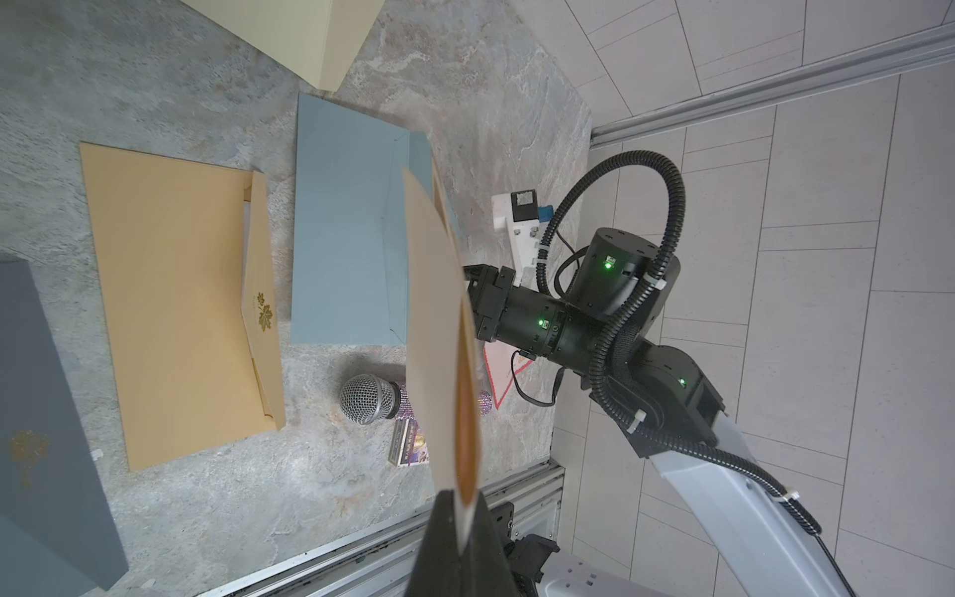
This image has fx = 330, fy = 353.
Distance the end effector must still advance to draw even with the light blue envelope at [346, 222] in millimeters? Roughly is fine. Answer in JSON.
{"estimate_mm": 290}
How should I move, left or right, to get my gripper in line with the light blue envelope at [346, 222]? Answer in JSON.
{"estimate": "left"}
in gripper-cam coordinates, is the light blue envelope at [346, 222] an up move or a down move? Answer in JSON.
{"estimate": "up"}
